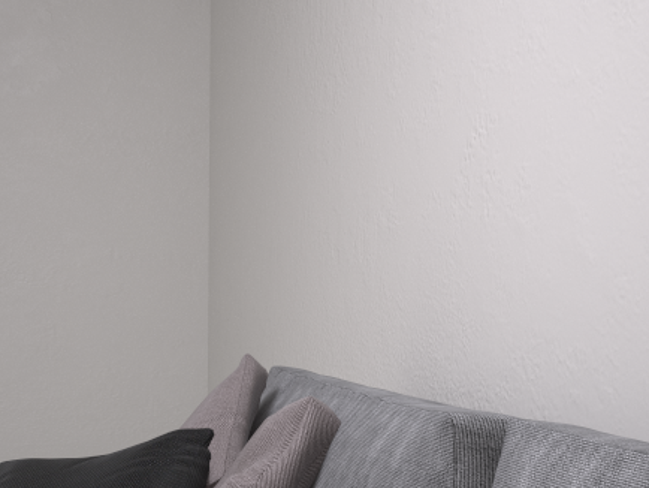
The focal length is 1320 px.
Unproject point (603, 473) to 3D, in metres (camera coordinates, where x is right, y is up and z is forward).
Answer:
(0.24, -0.20, 1.12)

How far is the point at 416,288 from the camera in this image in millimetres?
2787

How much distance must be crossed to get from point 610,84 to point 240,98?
11.5ft

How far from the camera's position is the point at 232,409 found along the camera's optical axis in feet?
7.98

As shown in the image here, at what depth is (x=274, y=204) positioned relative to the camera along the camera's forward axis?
4479mm

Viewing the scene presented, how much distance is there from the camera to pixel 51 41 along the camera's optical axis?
6.04 meters

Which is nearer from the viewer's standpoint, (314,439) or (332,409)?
(314,439)

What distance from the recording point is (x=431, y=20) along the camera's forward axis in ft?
8.97

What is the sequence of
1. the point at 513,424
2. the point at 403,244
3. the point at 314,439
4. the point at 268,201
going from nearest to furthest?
the point at 513,424, the point at 314,439, the point at 403,244, the point at 268,201

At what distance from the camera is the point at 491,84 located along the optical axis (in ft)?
7.74

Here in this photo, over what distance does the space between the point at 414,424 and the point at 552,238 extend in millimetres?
600

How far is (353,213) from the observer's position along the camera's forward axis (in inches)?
132

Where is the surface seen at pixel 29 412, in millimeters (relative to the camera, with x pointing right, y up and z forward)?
(-1302, -747, 5926)

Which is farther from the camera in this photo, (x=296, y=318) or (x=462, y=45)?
(x=296, y=318)

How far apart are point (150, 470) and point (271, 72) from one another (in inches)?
103

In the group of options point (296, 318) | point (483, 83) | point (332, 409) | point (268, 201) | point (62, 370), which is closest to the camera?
point (332, 409)

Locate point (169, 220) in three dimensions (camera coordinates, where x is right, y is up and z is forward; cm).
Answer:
(-70, 10, 610)

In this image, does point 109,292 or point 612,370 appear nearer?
point 612,370

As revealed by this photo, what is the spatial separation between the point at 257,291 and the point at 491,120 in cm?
251

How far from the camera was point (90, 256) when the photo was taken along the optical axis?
6020mm

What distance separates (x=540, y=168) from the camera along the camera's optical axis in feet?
6.93

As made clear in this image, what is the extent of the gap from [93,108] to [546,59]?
13.8 ft

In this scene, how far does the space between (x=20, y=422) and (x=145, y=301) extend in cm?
77
